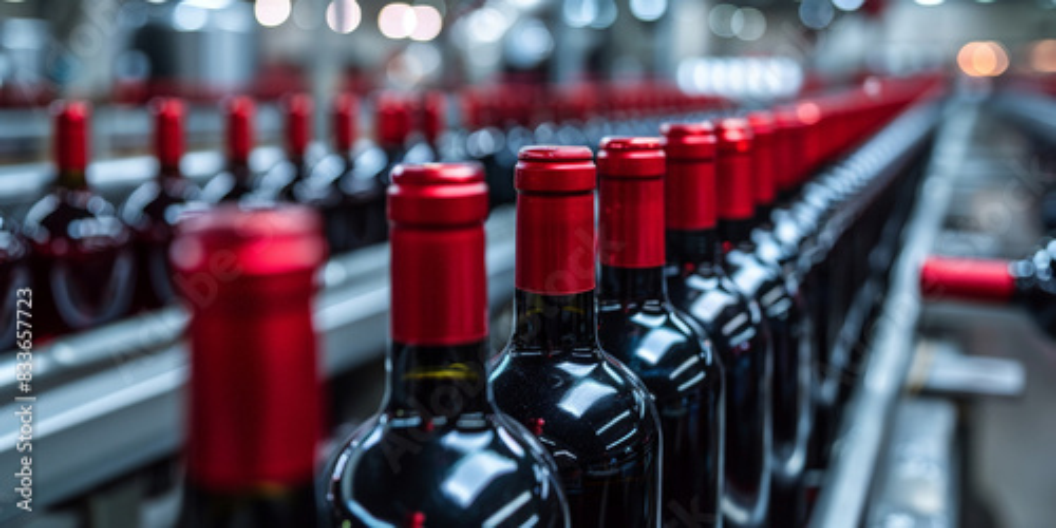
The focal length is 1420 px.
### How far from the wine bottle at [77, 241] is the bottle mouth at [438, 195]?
0.629 meters

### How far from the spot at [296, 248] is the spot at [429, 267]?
0.113 meters

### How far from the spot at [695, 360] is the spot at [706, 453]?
0.055 meters

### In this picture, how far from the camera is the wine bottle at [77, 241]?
1.077 meters

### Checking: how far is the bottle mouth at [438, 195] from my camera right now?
0.529 meters

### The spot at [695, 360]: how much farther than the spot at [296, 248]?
0.318 meters

